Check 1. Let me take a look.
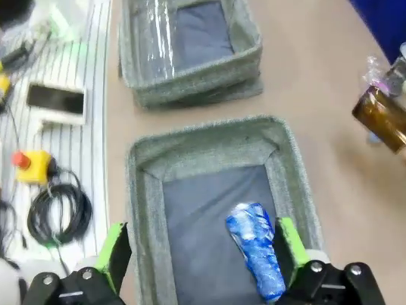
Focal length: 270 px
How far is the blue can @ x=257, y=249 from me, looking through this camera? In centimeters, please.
32.5 centimetres

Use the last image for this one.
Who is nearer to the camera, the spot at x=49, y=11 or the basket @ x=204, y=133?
The basket @ x=204, y=133

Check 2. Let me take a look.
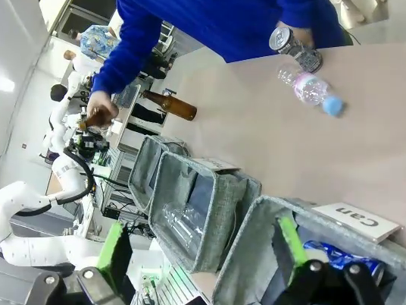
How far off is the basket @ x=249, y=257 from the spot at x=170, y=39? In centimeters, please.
506.8 centimetres

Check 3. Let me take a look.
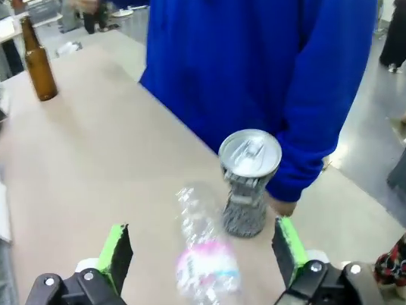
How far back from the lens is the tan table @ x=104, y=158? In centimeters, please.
38.3 centimetres

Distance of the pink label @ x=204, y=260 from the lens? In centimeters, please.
21.3 centimetres

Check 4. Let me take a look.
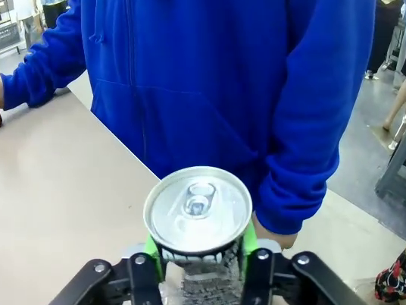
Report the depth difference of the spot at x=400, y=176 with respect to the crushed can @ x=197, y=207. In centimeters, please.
113.0 centimetres

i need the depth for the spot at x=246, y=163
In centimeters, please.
35.0 centimetres

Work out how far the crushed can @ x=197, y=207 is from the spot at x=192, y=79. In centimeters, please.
20.8 centimetres

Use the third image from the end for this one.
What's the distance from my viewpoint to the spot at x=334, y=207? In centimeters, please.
34.9 centimetres

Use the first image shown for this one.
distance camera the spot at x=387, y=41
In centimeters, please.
51.8 centimetres

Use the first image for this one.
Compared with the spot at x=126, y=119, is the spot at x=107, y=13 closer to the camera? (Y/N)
N

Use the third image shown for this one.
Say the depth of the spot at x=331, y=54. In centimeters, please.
29.5 centimetres

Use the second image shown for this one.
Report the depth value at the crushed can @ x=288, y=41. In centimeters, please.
44.7 centimetres

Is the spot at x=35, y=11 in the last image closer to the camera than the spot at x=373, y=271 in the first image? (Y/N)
N

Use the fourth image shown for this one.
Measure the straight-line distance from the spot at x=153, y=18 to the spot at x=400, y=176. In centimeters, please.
155.2 centimetres

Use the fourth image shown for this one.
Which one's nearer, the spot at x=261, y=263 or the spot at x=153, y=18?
The spot at x=261, y=263

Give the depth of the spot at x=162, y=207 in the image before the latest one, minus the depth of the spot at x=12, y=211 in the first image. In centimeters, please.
-22.9 centimetres

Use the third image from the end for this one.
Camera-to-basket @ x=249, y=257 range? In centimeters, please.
44.9 centimetres

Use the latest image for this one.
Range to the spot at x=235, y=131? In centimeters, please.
32.9 centimetres

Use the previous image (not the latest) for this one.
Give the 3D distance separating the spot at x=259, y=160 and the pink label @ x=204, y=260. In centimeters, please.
9.4 centimetres

